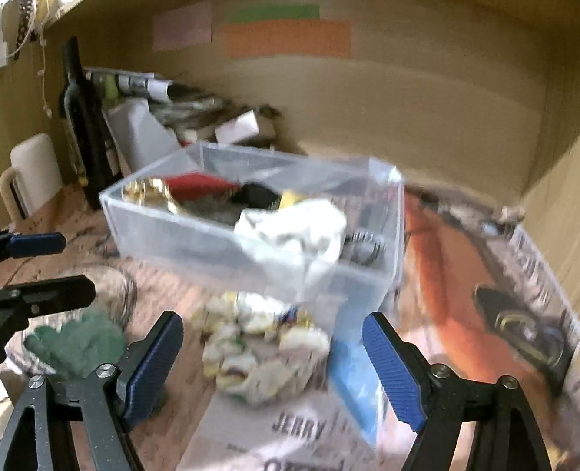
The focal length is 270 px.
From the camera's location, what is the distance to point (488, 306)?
213 mm

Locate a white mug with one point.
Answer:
[34, 177]

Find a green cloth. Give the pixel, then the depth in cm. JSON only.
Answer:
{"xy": [75, 342], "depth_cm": 13.0}

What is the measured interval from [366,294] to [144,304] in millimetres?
181

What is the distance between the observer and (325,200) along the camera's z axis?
0.714ft

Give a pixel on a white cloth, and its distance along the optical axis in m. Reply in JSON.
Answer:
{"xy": [293, 228], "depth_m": 0.198}

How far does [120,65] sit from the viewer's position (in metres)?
0.41

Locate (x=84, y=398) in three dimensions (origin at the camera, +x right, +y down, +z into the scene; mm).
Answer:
(-57, 45, 47)

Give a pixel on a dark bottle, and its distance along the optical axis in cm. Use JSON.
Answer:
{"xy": [81, 133], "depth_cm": 28.0}

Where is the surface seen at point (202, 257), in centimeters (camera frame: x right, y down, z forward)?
(-6.7, 1.7, 19.7)

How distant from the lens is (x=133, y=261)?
9.79 inches

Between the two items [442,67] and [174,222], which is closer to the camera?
[174,222]

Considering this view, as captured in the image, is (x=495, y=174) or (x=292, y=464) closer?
(x=292, y=464)

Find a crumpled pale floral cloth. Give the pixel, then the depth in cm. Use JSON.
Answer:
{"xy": [260, 346], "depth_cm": 17.1}

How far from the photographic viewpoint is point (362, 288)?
15.4 centimetres

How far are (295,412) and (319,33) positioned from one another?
0.45m

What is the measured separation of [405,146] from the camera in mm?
370

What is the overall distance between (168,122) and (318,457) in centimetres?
42.9

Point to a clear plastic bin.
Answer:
(175, 228)

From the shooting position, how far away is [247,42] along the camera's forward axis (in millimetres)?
355

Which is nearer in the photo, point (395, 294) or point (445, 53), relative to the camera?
point (395, 294)

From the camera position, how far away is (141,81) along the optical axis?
1.015 feet

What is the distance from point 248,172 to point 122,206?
172 millimetres
